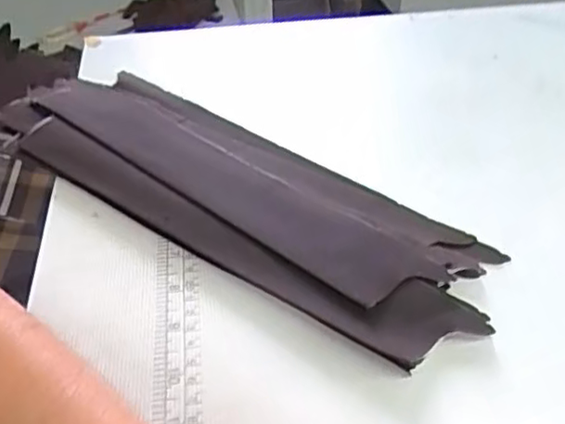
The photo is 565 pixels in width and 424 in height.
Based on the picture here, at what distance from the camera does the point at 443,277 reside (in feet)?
1.086

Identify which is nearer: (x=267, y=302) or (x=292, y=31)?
(x=267, y=302)

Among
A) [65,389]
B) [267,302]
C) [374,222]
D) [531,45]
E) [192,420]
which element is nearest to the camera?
[65,389]

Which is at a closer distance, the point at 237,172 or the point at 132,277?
the point at 132,277

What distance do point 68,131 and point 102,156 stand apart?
0.042 meters

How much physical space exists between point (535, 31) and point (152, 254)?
40.3 cm

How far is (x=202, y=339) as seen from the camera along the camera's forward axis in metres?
0.308

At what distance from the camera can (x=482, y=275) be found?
0.341m

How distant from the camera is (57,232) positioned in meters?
0.368

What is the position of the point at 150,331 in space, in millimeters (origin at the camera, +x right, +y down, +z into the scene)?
(-65, 59, 313)

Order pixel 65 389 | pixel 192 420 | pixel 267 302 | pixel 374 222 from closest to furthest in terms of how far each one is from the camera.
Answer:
pixel 65 389
pixel 192 420
pixel 267 302
pixel 374 222

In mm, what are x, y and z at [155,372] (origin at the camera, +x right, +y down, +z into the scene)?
(-59, 75, 298)

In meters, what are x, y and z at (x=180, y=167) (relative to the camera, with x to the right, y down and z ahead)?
(-0.062, -0.027, 0.385)

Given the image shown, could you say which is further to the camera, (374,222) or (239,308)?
(374,222)

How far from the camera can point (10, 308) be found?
0.256m

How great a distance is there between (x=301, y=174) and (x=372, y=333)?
130 millimetres

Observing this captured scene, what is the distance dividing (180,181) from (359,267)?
4.69 inches

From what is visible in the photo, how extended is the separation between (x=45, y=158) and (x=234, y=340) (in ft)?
0.589

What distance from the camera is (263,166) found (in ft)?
1.321

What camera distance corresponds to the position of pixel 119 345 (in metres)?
0.308

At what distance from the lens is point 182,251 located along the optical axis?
1.159 feet

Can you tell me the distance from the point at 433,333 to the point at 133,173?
0.638 ft

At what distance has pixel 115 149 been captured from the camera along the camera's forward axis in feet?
1.313
